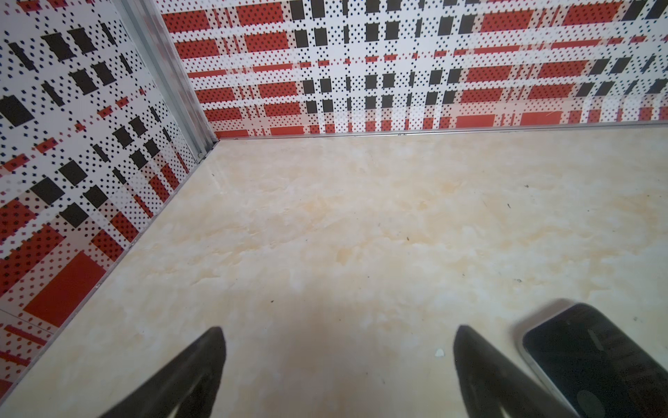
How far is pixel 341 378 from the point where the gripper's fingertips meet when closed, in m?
0.098

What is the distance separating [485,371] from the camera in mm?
73

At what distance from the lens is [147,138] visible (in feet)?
1.194

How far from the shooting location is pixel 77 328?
20.9cm

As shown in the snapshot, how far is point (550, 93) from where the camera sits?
407mm

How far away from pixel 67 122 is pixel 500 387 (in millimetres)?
426

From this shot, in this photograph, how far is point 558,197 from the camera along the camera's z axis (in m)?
0.276

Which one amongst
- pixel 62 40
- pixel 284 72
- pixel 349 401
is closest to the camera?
pixel 349 401

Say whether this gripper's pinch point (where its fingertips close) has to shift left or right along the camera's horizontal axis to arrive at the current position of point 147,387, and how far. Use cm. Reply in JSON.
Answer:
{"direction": "left", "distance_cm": 5.3}

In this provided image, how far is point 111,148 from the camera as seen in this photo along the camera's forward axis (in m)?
0.310

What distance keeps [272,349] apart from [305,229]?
0.388ft

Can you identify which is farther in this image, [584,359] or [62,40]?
[62,40]

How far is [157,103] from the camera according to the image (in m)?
0.380

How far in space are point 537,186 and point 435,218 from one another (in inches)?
5.62

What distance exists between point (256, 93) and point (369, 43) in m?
0.211

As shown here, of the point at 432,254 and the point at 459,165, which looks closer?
the point at 432,254

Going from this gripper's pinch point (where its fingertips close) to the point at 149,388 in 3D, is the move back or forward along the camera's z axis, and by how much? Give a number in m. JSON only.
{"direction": "back", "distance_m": 0.028}

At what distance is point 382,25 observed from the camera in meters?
0.356

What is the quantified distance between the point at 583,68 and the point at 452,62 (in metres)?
0.210

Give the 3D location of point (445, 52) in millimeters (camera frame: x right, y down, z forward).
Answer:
(170, -231, 376)

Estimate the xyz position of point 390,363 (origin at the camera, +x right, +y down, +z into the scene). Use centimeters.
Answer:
(3.8, 10.7, 17.2)

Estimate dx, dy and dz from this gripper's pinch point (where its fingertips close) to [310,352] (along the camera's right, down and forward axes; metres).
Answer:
(-0.021, 0.054, 0.087)

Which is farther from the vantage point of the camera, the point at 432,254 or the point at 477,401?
the point at 432,254

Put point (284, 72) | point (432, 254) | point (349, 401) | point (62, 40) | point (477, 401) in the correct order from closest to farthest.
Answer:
point (477, 401), point (349, 401), point (432, 254), point (62, 40), point (284, 72)

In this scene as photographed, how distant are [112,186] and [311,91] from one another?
1.060 ft

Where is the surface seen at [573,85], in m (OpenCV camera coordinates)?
(0.396, -0.192, 0.397)

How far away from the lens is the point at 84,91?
0.924 feet
